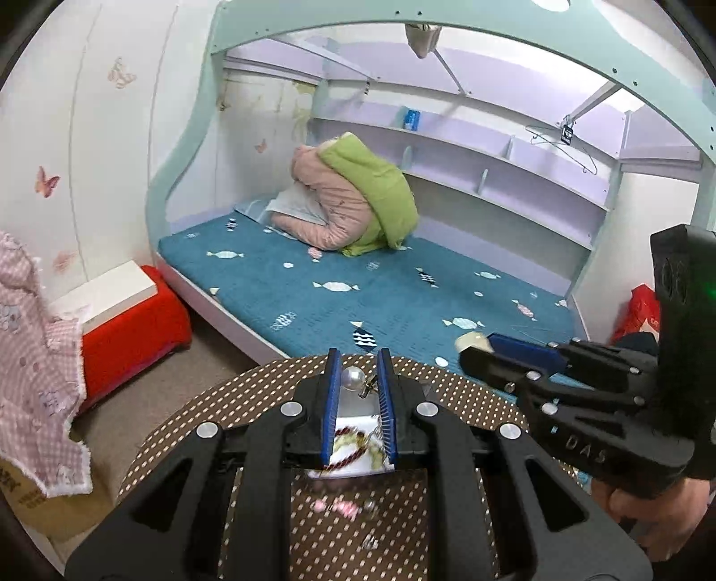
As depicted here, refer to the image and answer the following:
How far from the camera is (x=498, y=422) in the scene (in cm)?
31.6

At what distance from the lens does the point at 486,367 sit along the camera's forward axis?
13.5cm

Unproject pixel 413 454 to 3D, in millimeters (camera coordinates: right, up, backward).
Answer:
(14, -43, -61)

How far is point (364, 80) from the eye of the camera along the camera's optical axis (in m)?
1.38

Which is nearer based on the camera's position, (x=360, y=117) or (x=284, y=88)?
(x=284, y=88)

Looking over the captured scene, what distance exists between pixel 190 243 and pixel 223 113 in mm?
687

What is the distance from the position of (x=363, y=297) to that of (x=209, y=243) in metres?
0.75

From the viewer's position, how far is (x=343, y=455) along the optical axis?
25.5 cm

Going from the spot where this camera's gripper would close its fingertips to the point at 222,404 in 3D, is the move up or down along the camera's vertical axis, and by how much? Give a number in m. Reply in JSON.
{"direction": "down", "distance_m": 0.103}

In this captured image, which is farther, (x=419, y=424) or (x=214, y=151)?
(x=214, y=151)

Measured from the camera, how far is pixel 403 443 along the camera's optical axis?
6.4 cm

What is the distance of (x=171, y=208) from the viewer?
1069mm

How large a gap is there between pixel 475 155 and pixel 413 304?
35.99 inches

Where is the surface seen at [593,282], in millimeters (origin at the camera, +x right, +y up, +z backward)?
(1283, 28, -1092)

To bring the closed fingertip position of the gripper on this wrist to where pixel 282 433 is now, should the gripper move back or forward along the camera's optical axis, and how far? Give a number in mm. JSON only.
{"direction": "back", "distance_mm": 67}

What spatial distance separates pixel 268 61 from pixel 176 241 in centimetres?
107.5

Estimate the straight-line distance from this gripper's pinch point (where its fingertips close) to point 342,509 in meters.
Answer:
0.19

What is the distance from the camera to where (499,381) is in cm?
12.2

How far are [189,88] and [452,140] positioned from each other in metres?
1.39

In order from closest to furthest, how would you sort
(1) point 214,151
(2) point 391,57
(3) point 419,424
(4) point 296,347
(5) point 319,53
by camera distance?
(3) point 419,424 → (4) point 296,347 → (5) point 319,53 → (1) point 214,151 → (2) point 391,57

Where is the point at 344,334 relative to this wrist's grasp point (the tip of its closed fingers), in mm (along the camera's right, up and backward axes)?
(-41, -107, -708)

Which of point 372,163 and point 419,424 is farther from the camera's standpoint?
point 372,163

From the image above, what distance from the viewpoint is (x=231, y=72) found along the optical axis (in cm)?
95.1

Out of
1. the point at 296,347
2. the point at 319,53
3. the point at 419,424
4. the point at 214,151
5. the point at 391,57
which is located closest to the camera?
the point at 419,424

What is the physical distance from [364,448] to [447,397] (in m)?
0.15

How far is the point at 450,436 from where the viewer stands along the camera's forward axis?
2.41 inches

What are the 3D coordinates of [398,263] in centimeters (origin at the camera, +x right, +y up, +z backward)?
(19.2, 12.0, -131.0)
